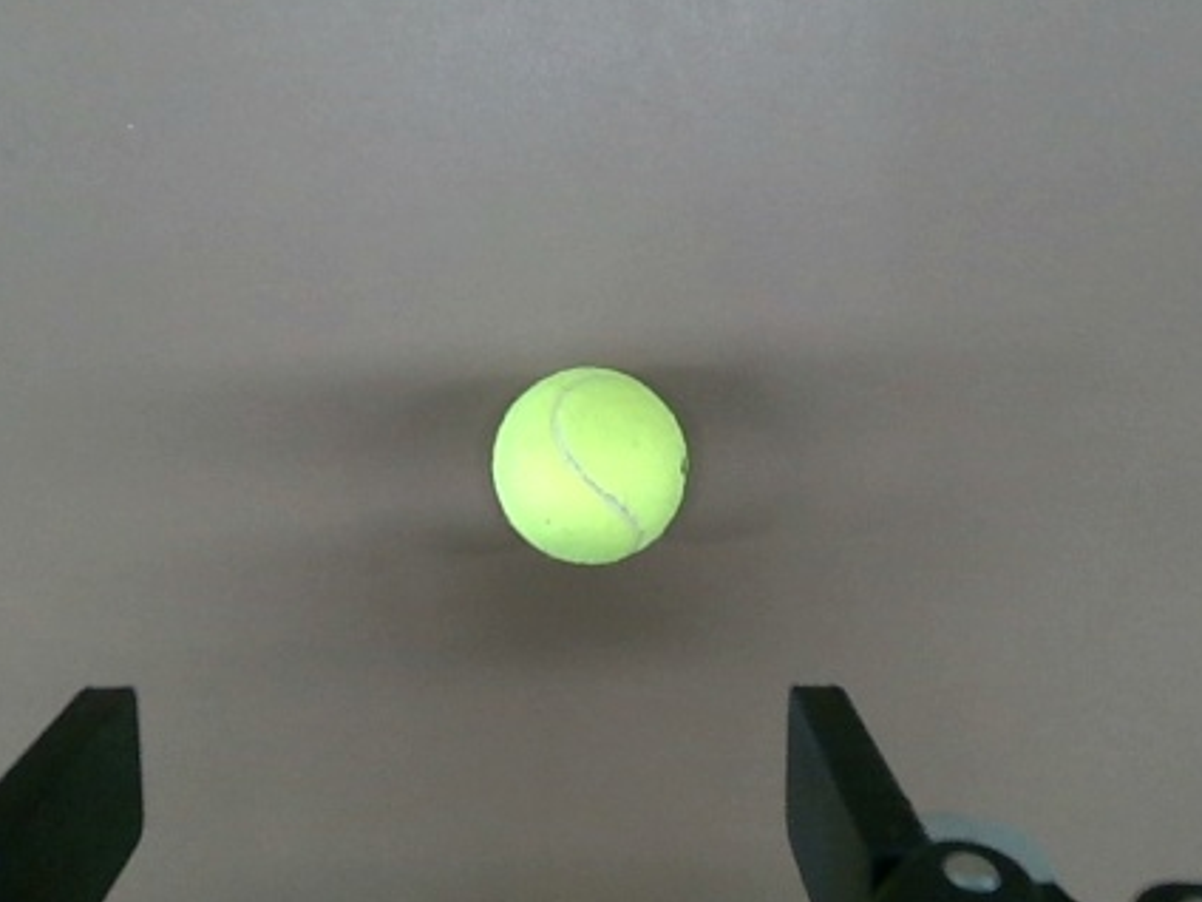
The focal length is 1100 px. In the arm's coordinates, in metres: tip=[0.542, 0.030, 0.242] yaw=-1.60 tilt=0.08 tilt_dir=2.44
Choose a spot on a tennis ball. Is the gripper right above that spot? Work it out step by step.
Tennis ball: pixel (593, 460)
Spot straight below the gripper: (534, 386)
Gap right in the picture ≈ 0.020 m
Gap up in the picture ≈ -0.019 m
Picture right, in the arm's axes = (cos(yaw), sin(yaw)) = (cos(-1.60), sin(-1.60)) = (-0.029, -1.000)
Picture up, in the arm's axes = (-sin(yaw), cos(yaw)) = (1.000, -0.029)
Move = gap right * picture right + gap up * picture up = 0.020 * (-0.029, -1.000) + (-0.019) * (1.000, -0.029) = (-0.020, -0.019) m
New position = tip + move = (0.542, 0.030) + (-0.020, -0.019) = (0.522, 0.011) m
Length of the move = sqrt((-0.020)^2 + (-0.019)^2) = 0.028 m
Lined up (within 0.02 m)? 0.028 >= 0.02, so no
